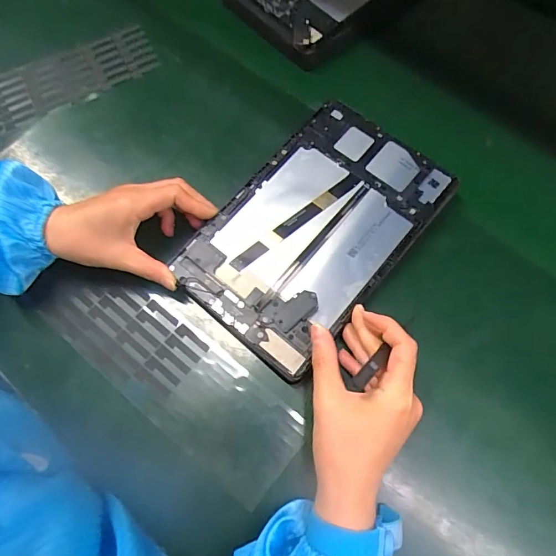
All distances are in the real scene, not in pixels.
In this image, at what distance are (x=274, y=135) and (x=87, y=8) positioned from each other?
0.316 meters

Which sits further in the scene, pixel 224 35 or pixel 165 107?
pixel 224 35

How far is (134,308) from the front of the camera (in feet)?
1.277

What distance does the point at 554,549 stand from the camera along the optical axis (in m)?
0.324

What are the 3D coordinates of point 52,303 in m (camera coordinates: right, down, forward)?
(-0.208, 0.024, 0.392)

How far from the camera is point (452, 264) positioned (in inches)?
15.58

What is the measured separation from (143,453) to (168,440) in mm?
22

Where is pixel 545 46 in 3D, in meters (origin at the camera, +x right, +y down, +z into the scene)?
(0.342, -0.296, 0.542)

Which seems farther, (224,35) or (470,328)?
(224,35)

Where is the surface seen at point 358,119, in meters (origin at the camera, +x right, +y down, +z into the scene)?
(0.081, -0.159, 0.427)

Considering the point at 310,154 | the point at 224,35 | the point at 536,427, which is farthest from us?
the point at 224,35

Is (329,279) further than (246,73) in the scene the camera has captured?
No

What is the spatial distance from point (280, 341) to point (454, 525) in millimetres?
196

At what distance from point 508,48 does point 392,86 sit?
0.671 ft

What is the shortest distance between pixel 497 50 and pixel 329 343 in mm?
491

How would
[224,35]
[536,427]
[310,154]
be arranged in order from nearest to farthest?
[536,427], [310,154], [224,35]

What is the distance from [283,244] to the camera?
38.2 cm

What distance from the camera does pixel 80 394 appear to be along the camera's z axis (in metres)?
0.369

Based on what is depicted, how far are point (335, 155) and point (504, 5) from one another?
1.019 feet

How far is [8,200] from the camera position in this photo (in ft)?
1.150

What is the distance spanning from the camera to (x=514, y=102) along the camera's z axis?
1.991ft

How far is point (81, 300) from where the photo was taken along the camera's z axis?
393 millimetres

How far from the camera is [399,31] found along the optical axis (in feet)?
1.785
